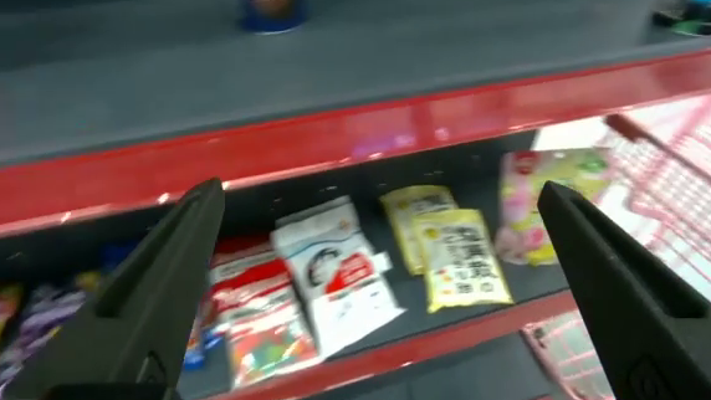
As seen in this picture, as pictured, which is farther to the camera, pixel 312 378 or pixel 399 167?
pixel 399 167

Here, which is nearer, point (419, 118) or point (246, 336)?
point (419, 118)

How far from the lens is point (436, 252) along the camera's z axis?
67.5 centimetres

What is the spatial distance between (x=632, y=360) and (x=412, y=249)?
24.29 inches

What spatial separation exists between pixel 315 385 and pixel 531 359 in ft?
2.107

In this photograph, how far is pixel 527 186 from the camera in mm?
611

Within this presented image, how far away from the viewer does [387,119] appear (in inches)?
11.84

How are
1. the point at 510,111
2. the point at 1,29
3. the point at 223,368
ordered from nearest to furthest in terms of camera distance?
the point at 510,111 < the point at 1,29 < the point at 223,368

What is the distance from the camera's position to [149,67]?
1.130 feet

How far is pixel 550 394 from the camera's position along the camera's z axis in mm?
938

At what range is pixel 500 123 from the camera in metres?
0.325

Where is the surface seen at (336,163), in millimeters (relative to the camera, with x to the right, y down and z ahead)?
(-14, -26, 300)

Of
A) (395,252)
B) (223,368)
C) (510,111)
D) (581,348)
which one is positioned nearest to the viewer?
(510,111)

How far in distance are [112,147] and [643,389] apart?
292 mm

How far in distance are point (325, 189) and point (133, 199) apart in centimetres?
47.8

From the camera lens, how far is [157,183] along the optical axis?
0.901ft

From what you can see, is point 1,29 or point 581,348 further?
point 581,348

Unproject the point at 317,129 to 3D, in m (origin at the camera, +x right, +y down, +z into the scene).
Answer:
(-0.027, -0.049, 0.290)

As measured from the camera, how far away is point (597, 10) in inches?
16.35

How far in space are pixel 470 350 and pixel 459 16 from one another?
0.825 m

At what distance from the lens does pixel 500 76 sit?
31.9cm

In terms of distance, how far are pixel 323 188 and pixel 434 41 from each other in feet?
1.358

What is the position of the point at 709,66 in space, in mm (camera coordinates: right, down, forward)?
(314, -119, 366)
